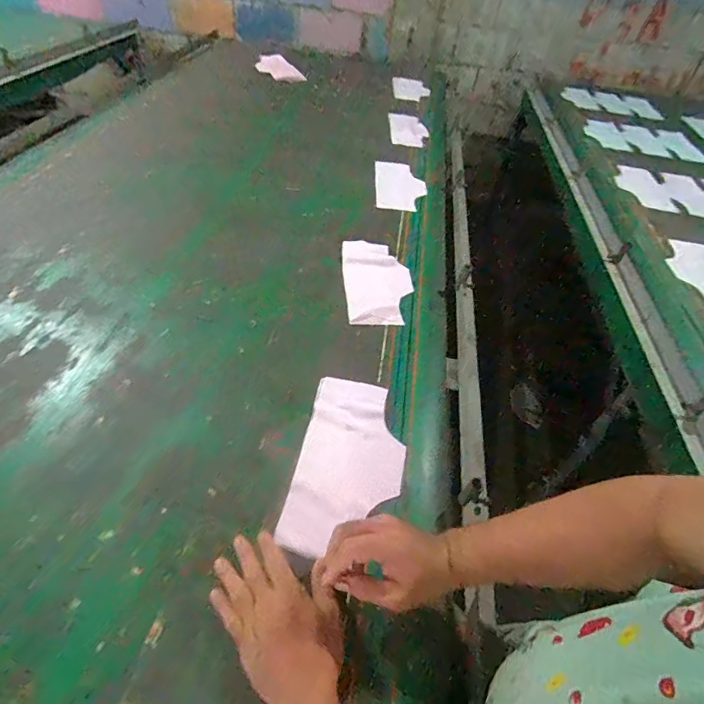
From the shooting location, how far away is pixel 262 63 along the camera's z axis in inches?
78.29

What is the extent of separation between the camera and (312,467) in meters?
0.62

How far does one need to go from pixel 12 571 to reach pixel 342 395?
1.589ft

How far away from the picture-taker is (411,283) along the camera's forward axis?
964 millimetres

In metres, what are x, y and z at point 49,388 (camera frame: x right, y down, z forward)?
(-0.492, 0.059, 0.688)

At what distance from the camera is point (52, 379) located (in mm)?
700

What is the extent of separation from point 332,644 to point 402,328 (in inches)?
21.97

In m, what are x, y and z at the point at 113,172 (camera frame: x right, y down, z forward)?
(-0.685, -0.517, 1.217)

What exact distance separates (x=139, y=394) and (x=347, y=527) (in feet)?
1.44

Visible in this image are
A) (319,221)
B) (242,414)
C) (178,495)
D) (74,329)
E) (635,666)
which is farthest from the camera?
(319,221)

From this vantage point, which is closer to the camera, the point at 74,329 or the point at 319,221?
the point at 74,329

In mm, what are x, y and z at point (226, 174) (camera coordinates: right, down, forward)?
(-362, -511, 1218)

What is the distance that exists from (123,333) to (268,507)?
1.429 ft

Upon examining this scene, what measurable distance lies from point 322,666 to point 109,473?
0.39m

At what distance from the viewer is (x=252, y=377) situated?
0.74 metres

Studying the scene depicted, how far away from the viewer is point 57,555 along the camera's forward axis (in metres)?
0.53

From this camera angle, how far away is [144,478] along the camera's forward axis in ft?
1.96

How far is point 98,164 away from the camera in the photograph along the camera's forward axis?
1205mm

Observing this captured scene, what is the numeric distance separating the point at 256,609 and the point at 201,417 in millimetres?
303

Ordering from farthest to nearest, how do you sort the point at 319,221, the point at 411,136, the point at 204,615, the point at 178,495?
the point at 411,136 > the point at 319,221 > the point at 178,495 > the point at 204,615

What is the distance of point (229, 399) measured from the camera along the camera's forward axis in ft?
2.29

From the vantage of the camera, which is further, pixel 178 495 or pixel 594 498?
pixel 178 495
